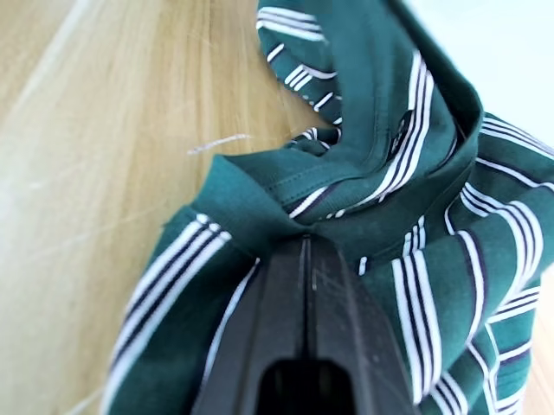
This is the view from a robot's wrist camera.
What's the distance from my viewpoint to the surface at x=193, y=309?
approx. 8 cm
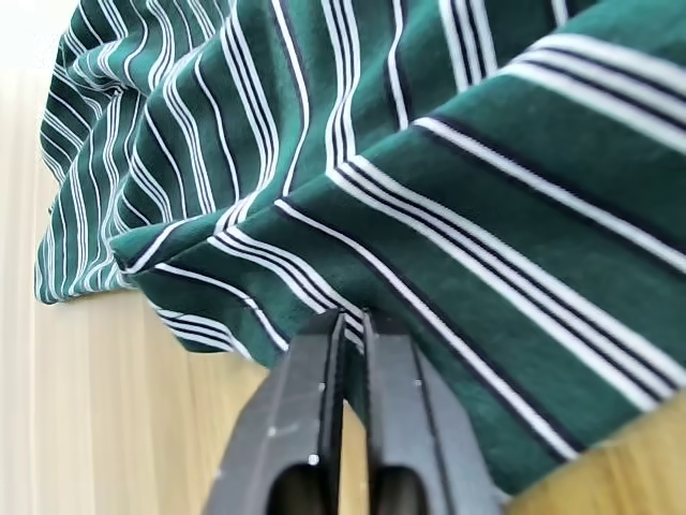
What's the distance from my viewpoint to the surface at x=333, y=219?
approx. 9 cm
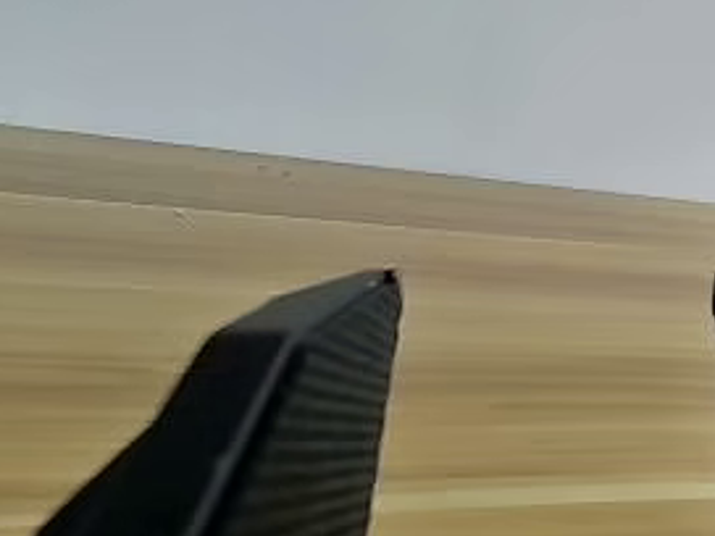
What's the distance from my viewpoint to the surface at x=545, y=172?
approx. 72 cm
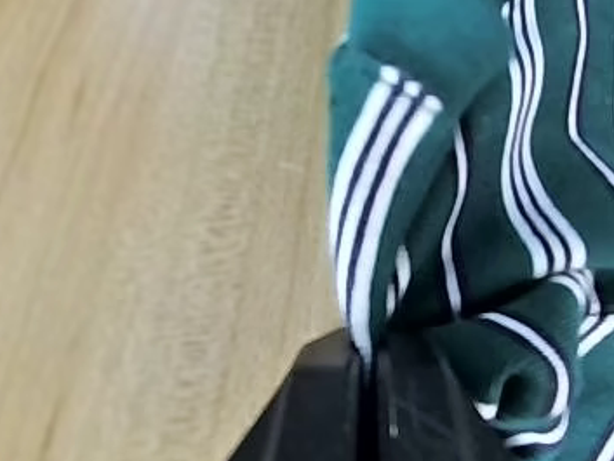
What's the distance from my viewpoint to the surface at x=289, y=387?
approx. 7 cm
